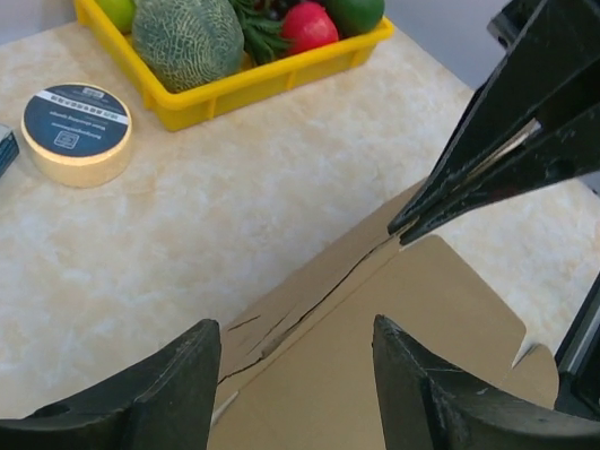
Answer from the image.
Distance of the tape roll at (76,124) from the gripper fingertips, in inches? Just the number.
15.4
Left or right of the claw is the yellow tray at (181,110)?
left
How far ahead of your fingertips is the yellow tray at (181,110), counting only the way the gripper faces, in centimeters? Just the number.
36.1
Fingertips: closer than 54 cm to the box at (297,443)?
Yes
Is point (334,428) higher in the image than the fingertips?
No
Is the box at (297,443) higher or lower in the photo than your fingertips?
Lower
